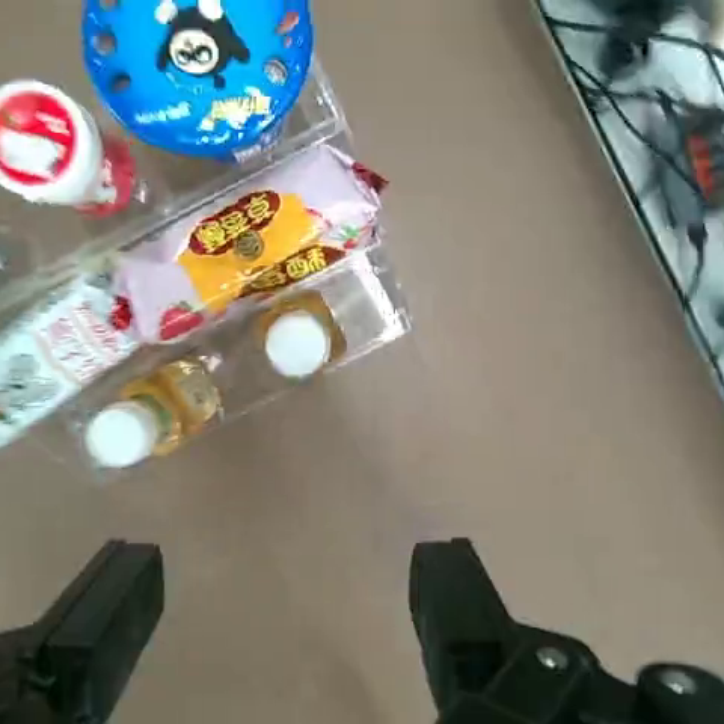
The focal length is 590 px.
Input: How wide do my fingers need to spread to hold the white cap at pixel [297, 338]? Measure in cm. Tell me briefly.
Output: The white cap at pixel [297, 338] measures 4.1 cm across.
